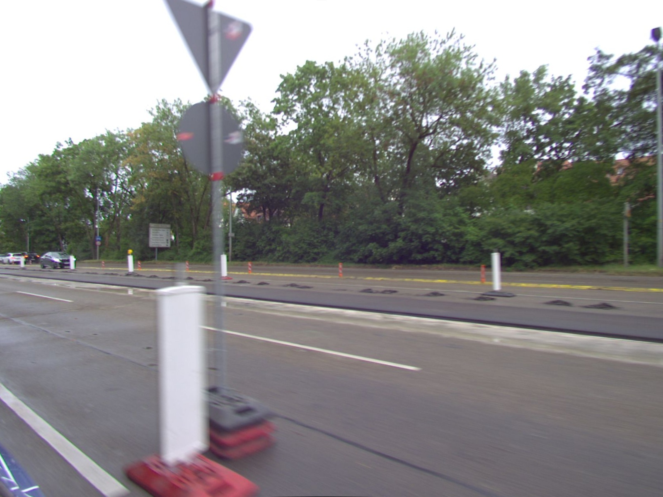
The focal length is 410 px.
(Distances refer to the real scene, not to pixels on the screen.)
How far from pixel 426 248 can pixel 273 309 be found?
56.4 feet

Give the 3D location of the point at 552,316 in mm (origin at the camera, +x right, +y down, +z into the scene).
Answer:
(4520, 1348, 8559)

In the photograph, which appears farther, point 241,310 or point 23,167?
point 23,167

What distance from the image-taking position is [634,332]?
22.9 feet

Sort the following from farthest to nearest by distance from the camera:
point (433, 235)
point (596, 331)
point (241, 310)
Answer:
1. point (433, 235)
2. point (241, 310)
3. point (596, 331)

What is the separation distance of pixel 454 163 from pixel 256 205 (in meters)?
16.4

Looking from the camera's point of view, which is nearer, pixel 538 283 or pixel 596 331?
pixel 596 331

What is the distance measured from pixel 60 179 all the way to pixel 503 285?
189ft

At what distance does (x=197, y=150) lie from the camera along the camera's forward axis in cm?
326

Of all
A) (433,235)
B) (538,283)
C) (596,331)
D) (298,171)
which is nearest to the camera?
(596,331)

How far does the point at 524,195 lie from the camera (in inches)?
1008

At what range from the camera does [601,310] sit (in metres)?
9.26

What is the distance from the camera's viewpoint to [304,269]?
30.1 metres

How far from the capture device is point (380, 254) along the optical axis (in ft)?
88.9

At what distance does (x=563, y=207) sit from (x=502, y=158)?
11.4 metres

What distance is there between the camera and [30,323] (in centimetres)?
875

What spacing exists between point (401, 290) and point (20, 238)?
284 feet

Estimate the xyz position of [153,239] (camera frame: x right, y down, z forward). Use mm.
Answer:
(-20353, -1022, 47000)

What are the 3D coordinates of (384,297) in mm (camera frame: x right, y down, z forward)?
(1566, 1429, 12264)

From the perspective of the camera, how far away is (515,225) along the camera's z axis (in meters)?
22.8

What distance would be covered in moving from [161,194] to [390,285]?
38.1 metres

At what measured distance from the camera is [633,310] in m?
8.98

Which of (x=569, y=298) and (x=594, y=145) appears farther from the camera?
(x=594, y=145)
